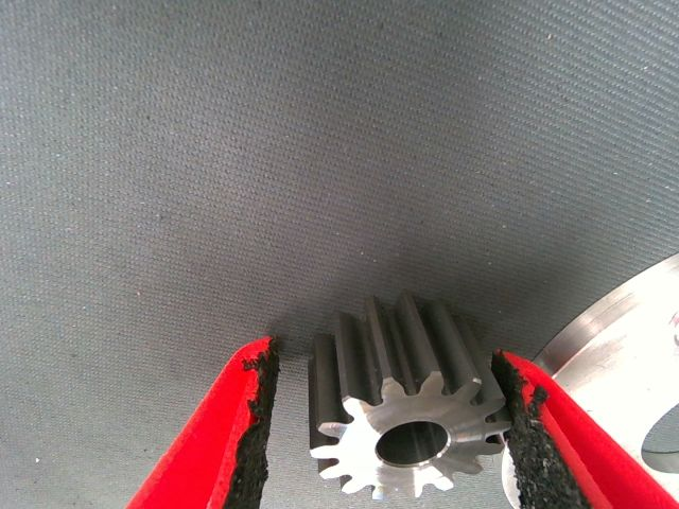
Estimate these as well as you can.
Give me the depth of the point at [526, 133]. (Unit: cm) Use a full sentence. The point at [526, 133] has a depth from the camera of 7.5 centimetres.
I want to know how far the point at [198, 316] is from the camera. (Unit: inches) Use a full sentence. Measured from the camera, the point at [198, 316] is 3.5 inches away.
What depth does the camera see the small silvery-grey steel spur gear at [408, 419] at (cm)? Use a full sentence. From the lens, the small silvery-grey steel spur gear at [408, 419] is about 7.6 centimetres away.
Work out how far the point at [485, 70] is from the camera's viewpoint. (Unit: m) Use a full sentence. From where the picture was taken, the point at [485, 70] is about 0.068 metres away.
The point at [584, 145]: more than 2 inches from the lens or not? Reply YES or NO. YES
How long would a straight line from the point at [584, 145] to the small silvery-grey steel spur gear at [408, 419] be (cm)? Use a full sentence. The Euclidean distance from the point at [584, 145] to the small silvery-grey steel spur gear at [408, 419] measures 6.1 centimetres.
